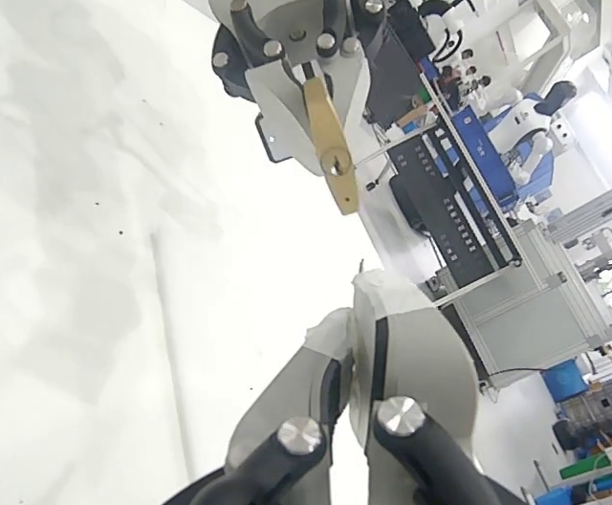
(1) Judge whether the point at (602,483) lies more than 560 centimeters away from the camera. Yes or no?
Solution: No
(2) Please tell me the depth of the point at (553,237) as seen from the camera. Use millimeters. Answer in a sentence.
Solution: The range from the camera to the point at (553,237) is 3047 millimeters.
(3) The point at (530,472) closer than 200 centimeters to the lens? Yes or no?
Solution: No
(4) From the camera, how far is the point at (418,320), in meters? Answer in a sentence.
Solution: Along the camera's viewing axis, the point at (418,320) is 0.097 meters out.
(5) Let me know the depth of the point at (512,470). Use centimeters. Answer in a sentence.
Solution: The point at (512,470) has a depth from the camera of 275.5 centimeters.
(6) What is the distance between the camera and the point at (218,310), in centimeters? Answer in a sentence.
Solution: In this image, the depth of the point at (218,310) is roughly 34.4 centimeters.
